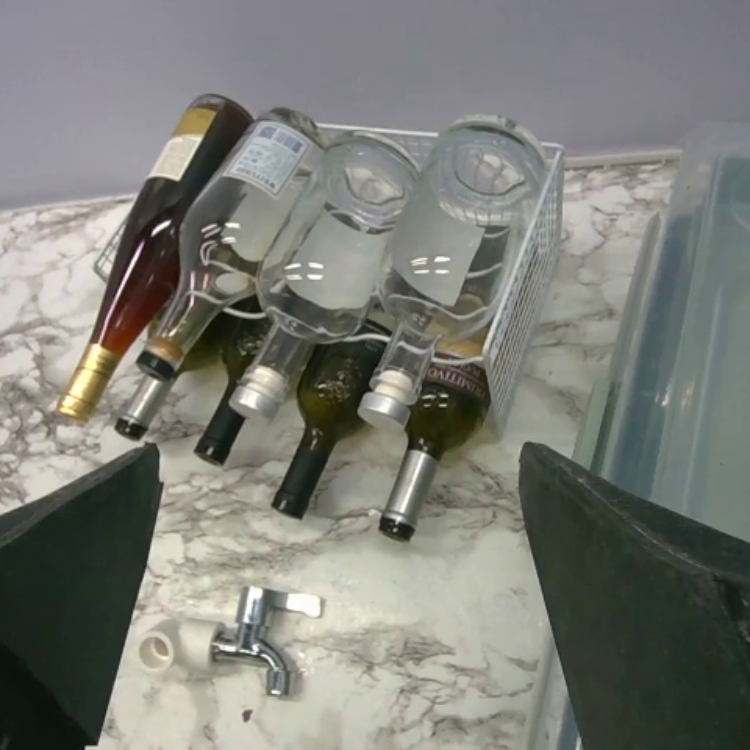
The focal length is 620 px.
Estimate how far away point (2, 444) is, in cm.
67.1
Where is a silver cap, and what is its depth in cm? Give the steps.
Position in the image: (385, 413)
Opposite edges: (359, 404), (407, 420)
Apparent size = sqrt((407 - 359)^2 + (420 - 404)^2) = 51 px
Real size ≈ 3.2 cm
Depth = focal length * real size / apparent size = 620 * 3.2 / 51 = 38.9 cm
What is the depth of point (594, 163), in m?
0.66
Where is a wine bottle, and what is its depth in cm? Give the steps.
Position in the image: (142, 280)
Opposite edges: (74, 418), (222, 97)
Apparent size = sqrt((222 - 74)^2 + (418 - 97)^2) = 353 px
Real size ≈ 31.9 cm
Depth = focal length * real size / apparent size = 620 * 31.9 / 353 = 56.0 cm
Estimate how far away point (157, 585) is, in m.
0.55
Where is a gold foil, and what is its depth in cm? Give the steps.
Position in the image: (97, 363)
Opposite edges: (70, 417), (105, 349)
Apparent size = sqrt((105 - 70)^2 + (417 - 349)^2) = 76 px
Real size ≈ 6.2 cm
Depth = focal length * real size / apparent size = 620 * 6.2 / 76 = 50.6 cm
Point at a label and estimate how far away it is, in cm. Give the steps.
Position in the image: (274, 149)
Opposite edges: (245, 143), (292, 174)
Apparent size = sqrt((292 - 245)^2 + (174 - 143)^2) = 56 px
Real size ≈ 4.7 cm
Depth = focal length * real size / apparent size = 620 * 4.7 / 56 = 52.0 cm
